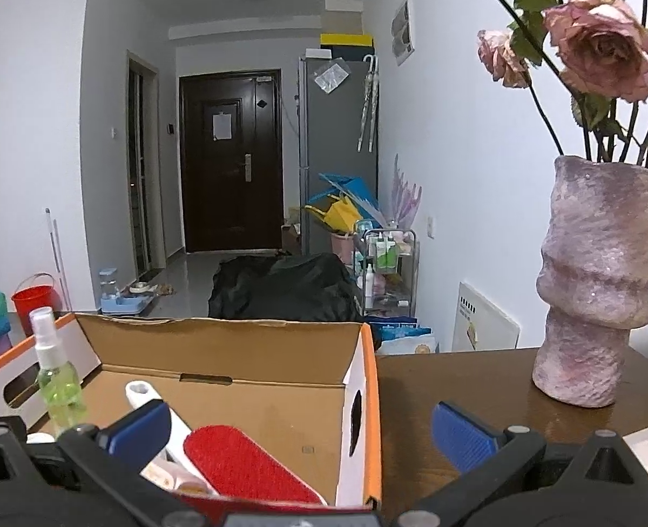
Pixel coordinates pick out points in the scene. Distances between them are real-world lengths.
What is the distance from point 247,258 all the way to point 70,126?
1779 millimetres

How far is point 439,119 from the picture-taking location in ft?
5.040

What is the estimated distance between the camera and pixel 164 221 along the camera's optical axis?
398.3 centimetres

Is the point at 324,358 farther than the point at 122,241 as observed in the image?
No

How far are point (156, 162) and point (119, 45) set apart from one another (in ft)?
4.345

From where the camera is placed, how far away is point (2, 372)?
265 millimetres

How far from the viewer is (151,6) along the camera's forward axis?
3.114 m

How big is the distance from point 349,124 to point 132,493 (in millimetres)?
2914

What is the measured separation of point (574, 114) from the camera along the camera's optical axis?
11.64 inches

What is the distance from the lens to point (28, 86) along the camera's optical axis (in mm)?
2017

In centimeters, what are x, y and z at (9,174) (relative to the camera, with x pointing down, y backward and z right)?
(-69.9, -213.2, -216.8)

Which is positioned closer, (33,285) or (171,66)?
(33,285)

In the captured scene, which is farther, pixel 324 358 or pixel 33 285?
pixel 33 285

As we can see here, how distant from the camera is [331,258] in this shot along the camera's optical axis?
56.93 inches

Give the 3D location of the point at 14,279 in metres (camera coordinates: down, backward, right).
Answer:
(0.049, -2.292, -2.247)

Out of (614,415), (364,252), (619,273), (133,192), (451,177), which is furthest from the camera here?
(133,192)

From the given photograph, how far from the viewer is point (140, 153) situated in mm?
3445

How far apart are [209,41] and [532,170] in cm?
429.2

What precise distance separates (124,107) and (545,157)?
319.5 cm

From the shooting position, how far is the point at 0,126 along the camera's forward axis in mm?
2040

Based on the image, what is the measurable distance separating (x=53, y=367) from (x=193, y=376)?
19.0cm

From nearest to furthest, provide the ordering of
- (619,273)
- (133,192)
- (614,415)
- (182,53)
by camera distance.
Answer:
1. (619,273)
2. (614,415)
3. (133,192)
4. (182,53)

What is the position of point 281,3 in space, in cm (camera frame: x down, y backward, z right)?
(-268.2, -347.5, -38.8)
